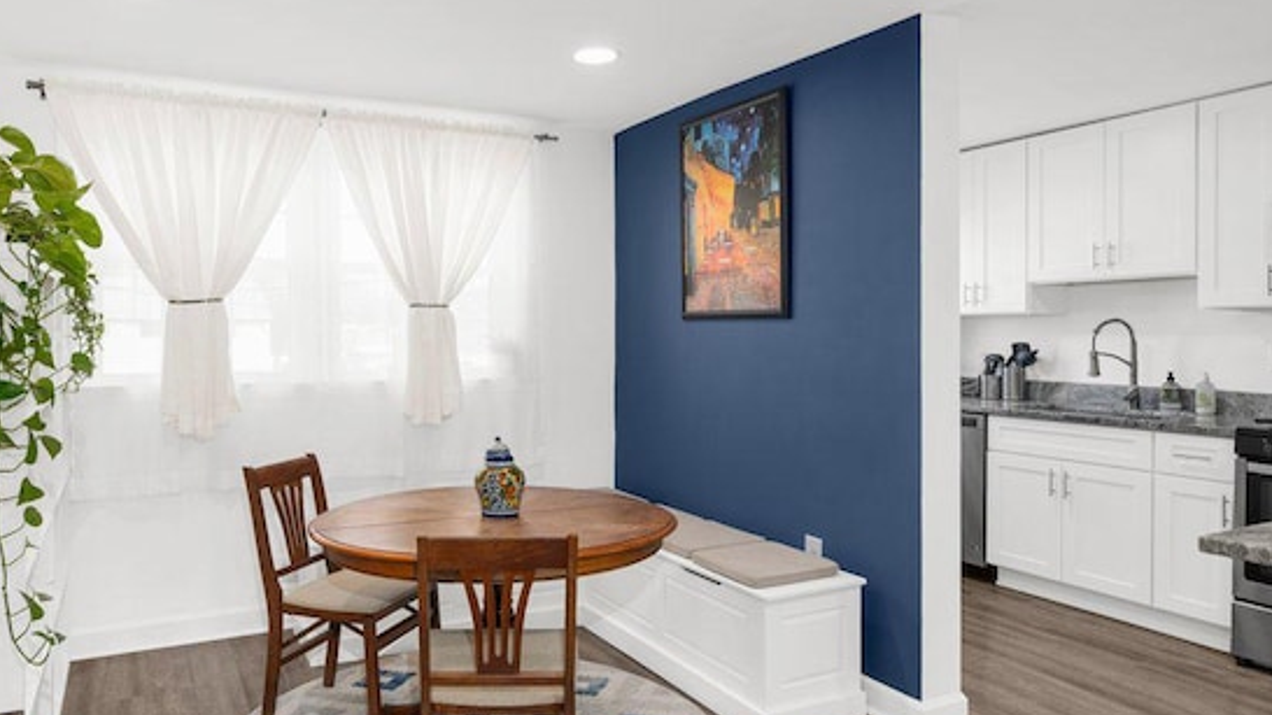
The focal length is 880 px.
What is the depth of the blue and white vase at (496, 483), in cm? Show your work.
Edges: (499, 437), (499, 519)
Real size ≈ 28.0 cm
Size in pixels = 519 - 437 = 82 px
Distance = focal length * real size / size in pixels = 880 * 28.0 / 82 = 300.5 cm
